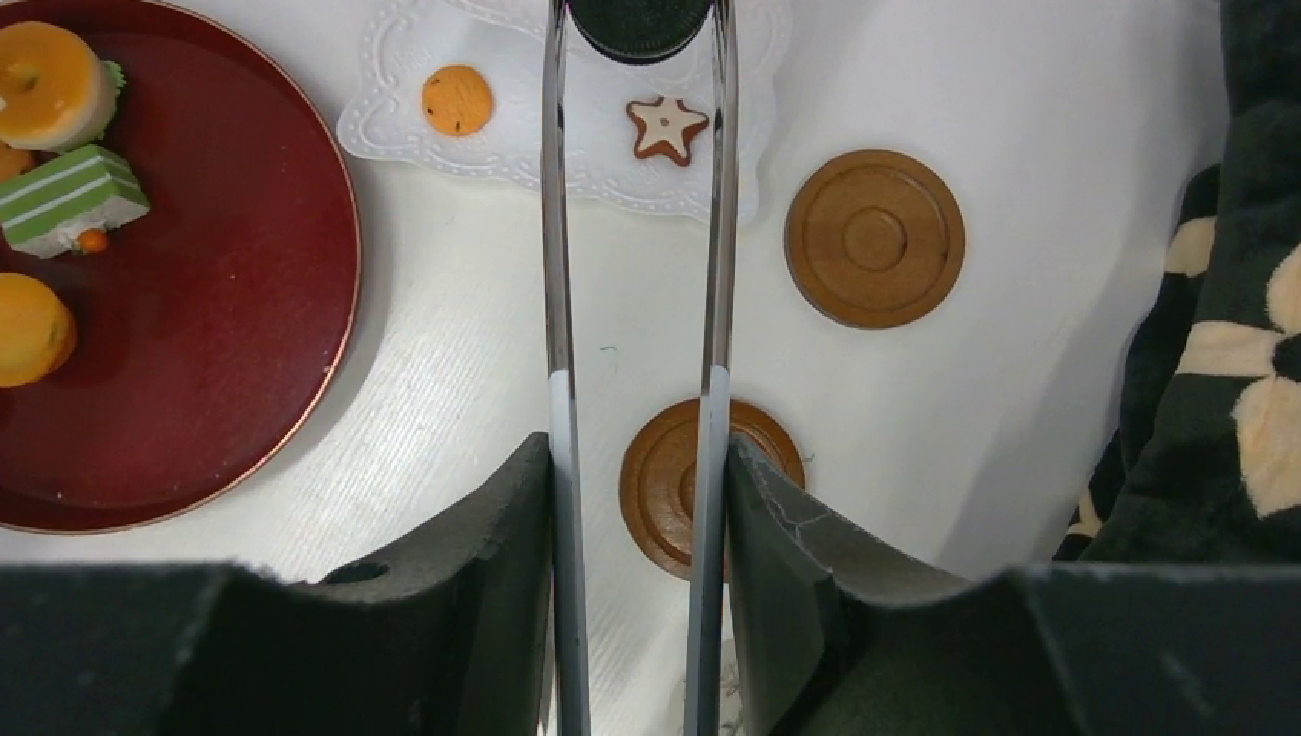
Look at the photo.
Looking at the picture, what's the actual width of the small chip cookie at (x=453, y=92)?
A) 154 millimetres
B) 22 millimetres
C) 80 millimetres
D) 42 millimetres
D) 42 millimetres
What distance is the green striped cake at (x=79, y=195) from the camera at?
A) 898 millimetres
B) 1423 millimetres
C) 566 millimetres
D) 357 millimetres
D) 357 millimetres
